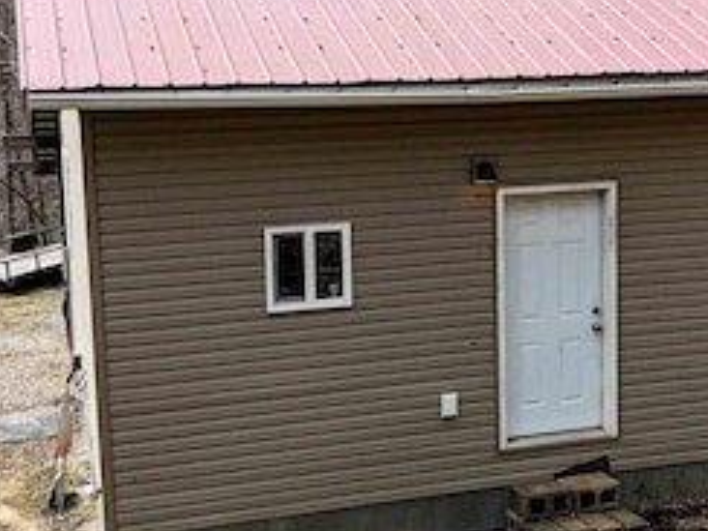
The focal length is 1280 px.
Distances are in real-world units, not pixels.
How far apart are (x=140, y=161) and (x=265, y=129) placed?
721mm

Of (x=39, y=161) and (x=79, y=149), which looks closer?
(x=79, y=149)

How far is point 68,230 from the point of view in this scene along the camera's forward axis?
10.7 meters

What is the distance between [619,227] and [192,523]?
3.16 meters

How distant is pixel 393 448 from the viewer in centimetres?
789

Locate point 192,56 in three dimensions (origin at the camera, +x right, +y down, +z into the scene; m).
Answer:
(-0.91, -1.19, 7.32)

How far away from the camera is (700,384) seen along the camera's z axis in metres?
8.32

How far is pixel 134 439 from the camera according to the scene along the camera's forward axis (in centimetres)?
747

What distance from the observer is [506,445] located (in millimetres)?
8078

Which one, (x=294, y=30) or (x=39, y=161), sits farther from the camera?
(x=39, y=161)

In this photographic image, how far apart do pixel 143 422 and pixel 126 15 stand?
2.46 meters

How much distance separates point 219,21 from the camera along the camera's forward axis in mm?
7920

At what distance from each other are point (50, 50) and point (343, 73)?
162cm

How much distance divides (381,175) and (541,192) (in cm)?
105

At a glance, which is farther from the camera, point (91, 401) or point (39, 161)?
point (39, 161)

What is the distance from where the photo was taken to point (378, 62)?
746 cm

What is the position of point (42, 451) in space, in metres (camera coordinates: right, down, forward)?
(-2.47, 1.48, 10.64)

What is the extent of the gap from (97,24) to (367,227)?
2.01 m

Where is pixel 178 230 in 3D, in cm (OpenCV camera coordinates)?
(-98, -20, 735)

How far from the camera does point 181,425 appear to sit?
24.7 ft

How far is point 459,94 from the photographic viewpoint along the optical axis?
23.9ft
